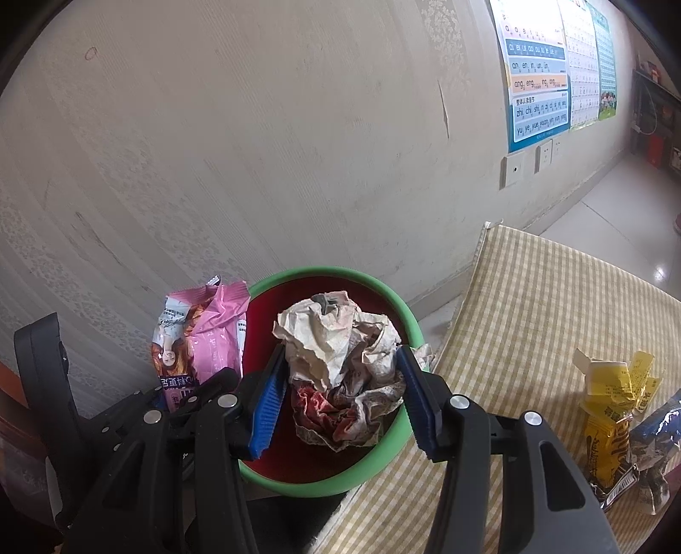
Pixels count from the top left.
pixel (351, 129) or the table at pixel (532, 307) nearer camera ... table at pixel (532, 307)
pixel (279, 264) minus pixel (167, 131) depth (meters) ... 0.21
depth at pixel (125, 208) (meters) ... 0.26
camera-to-pixel (524, 123) distance (meters) ... 0.42
pixel (336, 193) depth (from camera) (meters) ... 0.40
pixel (132, 367) z-depth (meters) ... 0.45
point-to-point distance pixel (167, 131)–the table at pixel (532, 307) (meters) ... 0.47
